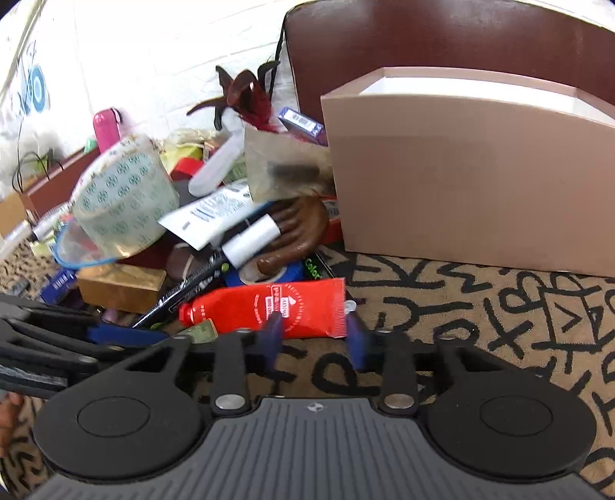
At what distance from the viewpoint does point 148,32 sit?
403mm

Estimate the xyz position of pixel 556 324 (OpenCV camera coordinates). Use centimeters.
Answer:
(15.5, 4.7, 13.2)

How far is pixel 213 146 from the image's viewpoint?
0.353m

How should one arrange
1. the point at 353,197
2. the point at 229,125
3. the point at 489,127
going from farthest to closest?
the point at 229,125 → the point at 353,197 → the point at 489,127

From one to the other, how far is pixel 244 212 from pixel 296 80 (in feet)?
1.015

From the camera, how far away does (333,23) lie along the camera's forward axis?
321 mm

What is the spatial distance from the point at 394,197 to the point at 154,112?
0.615 meters

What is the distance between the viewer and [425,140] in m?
0.147

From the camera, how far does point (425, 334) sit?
154mm

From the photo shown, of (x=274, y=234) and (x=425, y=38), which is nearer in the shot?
(x=274, y=234)

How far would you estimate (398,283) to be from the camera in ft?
0.622

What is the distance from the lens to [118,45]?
0.435m

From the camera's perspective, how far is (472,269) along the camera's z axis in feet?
0.610

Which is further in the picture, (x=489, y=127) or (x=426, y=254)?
(x=426, y=254)

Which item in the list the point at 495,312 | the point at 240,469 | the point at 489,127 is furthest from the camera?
the point at 495,312

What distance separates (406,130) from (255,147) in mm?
113

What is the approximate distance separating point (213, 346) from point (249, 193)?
6.09 inches

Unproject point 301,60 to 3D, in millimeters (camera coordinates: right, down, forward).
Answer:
(-22, -293, 375)

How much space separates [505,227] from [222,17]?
0.531m

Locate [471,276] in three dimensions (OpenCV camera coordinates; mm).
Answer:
(110, 19, 180)

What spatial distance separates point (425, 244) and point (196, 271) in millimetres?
169

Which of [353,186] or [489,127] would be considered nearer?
[489,127]

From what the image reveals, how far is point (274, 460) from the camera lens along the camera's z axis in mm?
39
